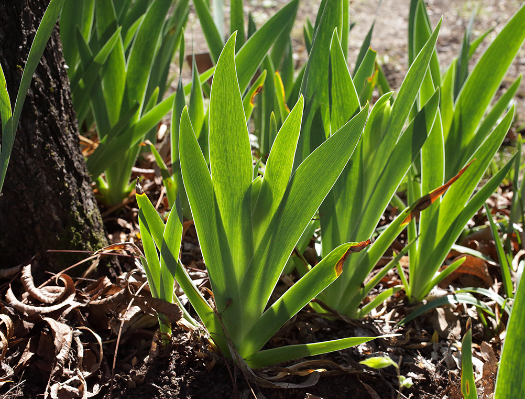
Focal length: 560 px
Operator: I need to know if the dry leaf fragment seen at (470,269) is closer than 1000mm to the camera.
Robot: Yes.
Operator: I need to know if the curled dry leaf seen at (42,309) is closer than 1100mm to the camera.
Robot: Yes.
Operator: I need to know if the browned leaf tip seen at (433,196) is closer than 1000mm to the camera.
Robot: Yes.
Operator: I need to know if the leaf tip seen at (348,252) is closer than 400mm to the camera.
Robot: No.
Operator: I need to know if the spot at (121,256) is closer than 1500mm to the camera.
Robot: Yes.
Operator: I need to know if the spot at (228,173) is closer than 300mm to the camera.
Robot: No.
